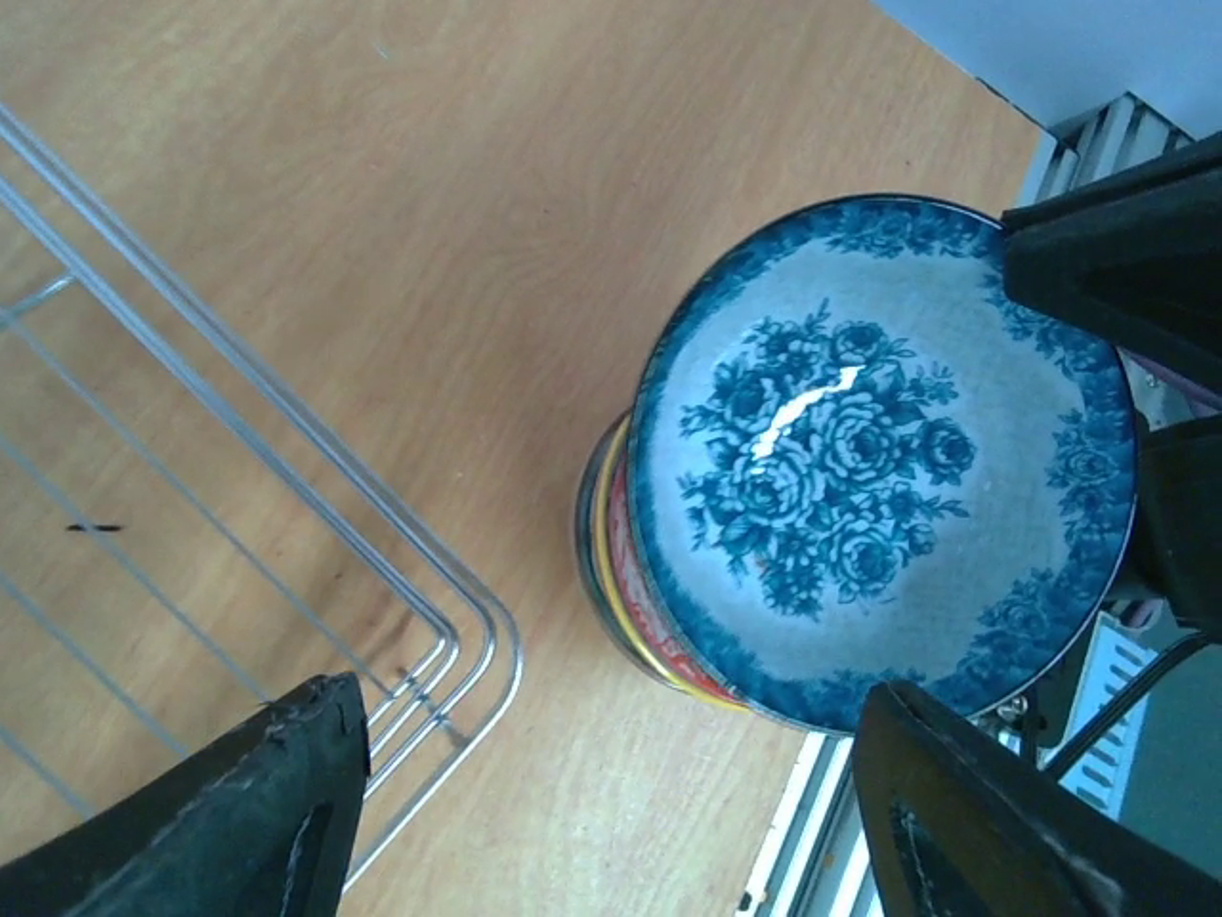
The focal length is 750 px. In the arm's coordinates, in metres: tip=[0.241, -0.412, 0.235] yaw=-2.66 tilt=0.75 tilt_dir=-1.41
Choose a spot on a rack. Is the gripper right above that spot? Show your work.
Rack: at (277, 568)
Going straight down, the gripper lands at: (454, 665)
Offset right in the picture: about -0.071 m
Offset up in the picture: about 0.036 m
Picture right, in the arm's axes = (cos(yaw), sin(yaw)) = (cos(-2.66), sin(-2.66)) = (-0.886, -0.463)
Picture up, in the arm's axes = (-sin(yaw), cos(yaw)) = (0.463, -0.886)
Move = offset right * picture right + offset up * picture up = -0.071 * (-0.886, -0.463) + 0.036 * (0.463, -0.886) = (0.080, 0.001) m
Target = tip + move = (0.241, -0.412) + (0.080, 0.001) = (0.321, -0.411) m
Length of the move = sqrt(0.080^2 + 0.001^2) = 0.080 m
Lined up (within 0.02 m)? 0.080 >= 0.02, so no
